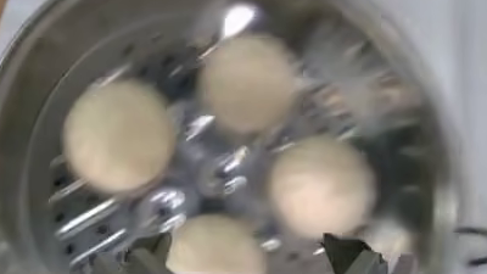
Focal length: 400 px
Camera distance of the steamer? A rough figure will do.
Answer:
about 0.23 m
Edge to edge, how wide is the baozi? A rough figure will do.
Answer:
about 0.08 m
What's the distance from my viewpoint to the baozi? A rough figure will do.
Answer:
about 0.26 m
